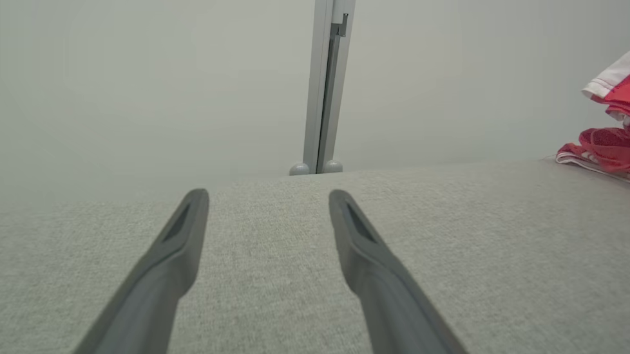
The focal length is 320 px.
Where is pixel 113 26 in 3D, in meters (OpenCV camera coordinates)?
(-0.275, -0.207, 0.402)

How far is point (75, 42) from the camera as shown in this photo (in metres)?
0.393

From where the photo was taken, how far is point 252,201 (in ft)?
0.877

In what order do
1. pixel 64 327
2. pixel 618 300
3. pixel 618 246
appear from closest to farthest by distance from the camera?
pixel 64 327 < pixel 618 300 < pixel 618 246

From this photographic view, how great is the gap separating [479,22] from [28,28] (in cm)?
71.2

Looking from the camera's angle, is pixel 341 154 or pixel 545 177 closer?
pixel 545 177

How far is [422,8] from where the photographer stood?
549mm

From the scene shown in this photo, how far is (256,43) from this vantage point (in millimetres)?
478

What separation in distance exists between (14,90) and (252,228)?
44.0cm

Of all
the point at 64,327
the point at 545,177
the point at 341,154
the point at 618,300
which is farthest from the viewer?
the point at 341,154

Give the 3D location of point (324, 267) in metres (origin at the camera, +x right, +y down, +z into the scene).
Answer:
(0.006, 0.053, 0.189)

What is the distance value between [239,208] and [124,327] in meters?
0.199

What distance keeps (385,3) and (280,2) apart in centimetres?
17.5

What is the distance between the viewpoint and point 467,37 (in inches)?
23.68

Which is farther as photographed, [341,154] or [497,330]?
[341,154]

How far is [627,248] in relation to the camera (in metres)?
0.224

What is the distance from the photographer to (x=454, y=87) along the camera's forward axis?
0.641 m

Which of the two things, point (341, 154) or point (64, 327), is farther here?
point (341, 154)

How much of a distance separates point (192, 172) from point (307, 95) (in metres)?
0.238

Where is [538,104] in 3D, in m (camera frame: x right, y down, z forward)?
(0.480, -0.157, 0.732)

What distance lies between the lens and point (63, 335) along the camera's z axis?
0.134m

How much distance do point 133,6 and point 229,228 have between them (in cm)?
37.1

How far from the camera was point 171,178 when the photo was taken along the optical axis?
1.716 ft
